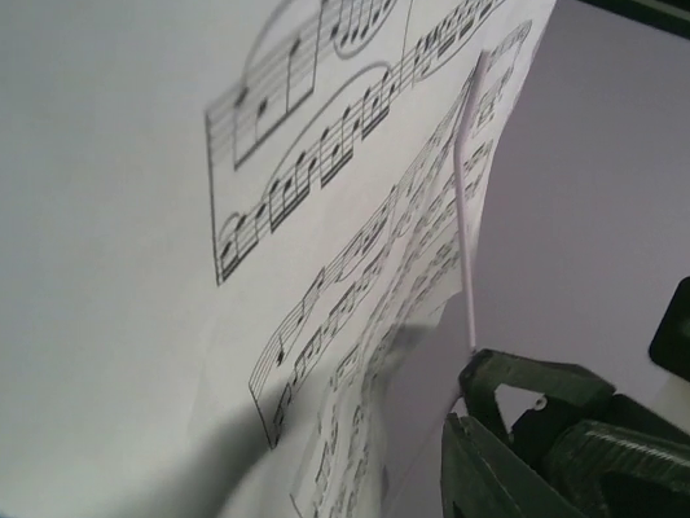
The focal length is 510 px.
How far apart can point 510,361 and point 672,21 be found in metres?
3.43

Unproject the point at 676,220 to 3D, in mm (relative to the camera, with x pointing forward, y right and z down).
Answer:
(609, 403, -46)

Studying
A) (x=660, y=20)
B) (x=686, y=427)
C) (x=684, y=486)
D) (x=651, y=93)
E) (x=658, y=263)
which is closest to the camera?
(x=684, y=486)

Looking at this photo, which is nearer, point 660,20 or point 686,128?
point 686,128

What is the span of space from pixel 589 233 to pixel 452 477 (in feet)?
2.06

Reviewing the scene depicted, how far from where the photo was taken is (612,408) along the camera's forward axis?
0.662 feet

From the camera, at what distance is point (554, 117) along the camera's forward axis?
695 millimetres

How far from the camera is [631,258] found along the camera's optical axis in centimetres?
61.5

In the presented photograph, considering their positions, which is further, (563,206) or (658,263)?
(563,206)

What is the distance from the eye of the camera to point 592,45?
69.7cm

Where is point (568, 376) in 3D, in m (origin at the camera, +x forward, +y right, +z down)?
(0.190, 0.085, 0.044)

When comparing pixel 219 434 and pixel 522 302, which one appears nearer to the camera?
pixel 219 434

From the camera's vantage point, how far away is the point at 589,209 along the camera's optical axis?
2.126 ft

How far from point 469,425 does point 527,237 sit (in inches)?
24.54

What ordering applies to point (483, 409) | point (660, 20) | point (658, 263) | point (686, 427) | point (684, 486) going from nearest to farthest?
point (684, 486), point (483, 409), point (686, 427), point (658, 263), point (660, 20)

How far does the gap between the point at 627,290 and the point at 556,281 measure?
0.08 meters

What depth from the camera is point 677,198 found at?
2.013 ft

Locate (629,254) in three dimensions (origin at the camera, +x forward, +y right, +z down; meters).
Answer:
(0.617, 0.350, -0.006)

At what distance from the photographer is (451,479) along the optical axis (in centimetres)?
9.0

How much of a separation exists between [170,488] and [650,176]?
0.71m

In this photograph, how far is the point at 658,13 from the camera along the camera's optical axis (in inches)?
111.03

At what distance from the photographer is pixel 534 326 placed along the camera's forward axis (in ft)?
2.06

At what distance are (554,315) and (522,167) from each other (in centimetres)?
20.8
